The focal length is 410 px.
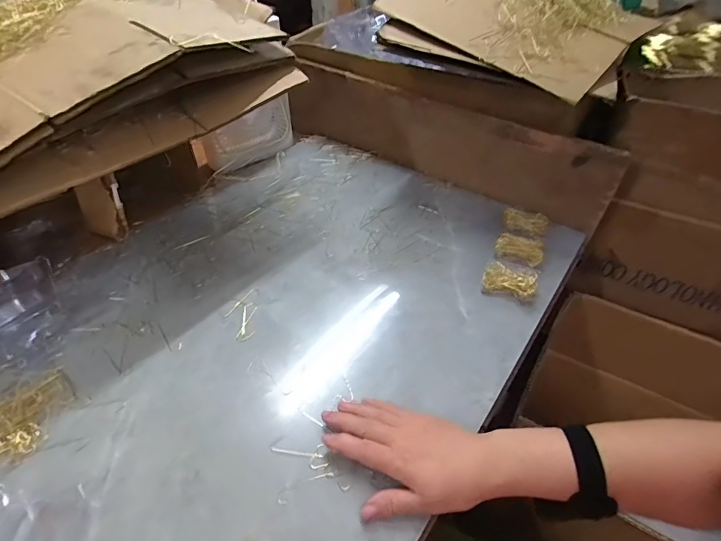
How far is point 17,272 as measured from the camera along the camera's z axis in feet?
1.836

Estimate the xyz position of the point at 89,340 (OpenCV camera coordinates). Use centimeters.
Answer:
(-33.7, 8.7, 50.9)

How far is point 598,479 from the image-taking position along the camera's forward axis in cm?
34.3

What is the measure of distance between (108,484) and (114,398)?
3.71 inches

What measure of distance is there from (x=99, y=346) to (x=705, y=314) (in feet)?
3.064

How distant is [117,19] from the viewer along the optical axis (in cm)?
50.5

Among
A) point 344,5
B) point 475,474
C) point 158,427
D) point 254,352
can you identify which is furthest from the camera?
point 344,5

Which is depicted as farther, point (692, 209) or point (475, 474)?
point (692, 209)

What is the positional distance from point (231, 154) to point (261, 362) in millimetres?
528

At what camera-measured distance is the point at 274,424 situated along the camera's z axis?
430mm

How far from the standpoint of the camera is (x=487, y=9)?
2.136 ft

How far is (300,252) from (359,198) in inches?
7.34

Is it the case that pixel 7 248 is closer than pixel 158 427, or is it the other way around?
pixel 158 427

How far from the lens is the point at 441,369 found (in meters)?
0.491

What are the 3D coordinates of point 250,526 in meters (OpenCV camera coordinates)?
(-0.097, 0.225, 0.359)

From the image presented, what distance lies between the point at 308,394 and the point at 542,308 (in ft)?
1.109

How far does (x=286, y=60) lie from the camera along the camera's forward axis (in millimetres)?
590

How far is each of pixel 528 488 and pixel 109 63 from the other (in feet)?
1.938

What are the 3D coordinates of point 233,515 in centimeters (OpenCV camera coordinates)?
(-11.4, 21.9, 36.6)

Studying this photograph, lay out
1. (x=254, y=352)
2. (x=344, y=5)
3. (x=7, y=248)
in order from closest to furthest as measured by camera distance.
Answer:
(x=254, y=352), (x=7, y=248), (x=344, y=5)

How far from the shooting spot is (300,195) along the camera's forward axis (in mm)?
772

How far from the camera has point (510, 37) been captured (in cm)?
61.9
